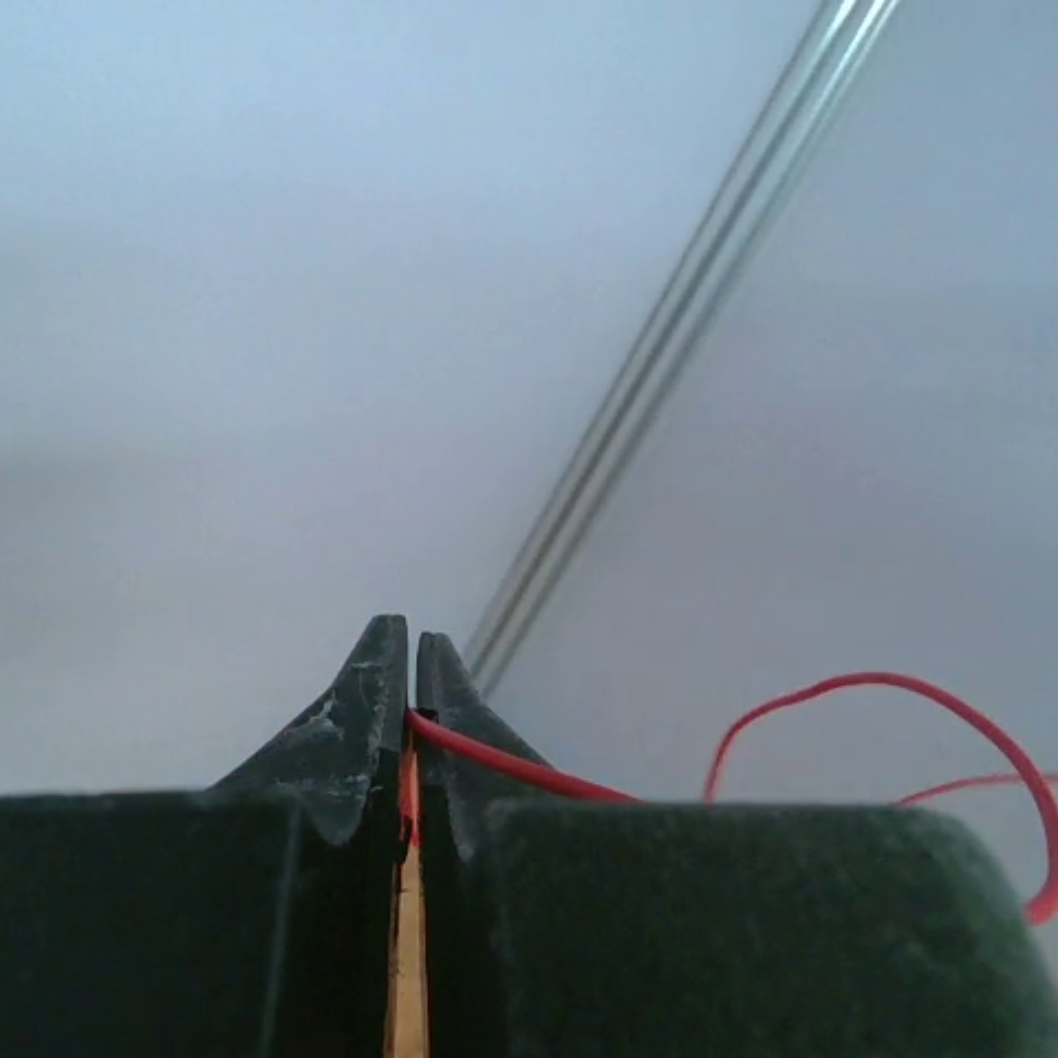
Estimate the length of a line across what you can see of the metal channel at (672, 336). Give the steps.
True span ≈ 4.2 cm
Edges: (645, 321), (693, 348)
Span in pixels = √((693 - 645)² + (348 - 321)²) = 55 px
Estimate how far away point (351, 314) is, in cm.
43.3
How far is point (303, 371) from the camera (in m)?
0.434
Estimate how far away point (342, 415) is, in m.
0.477
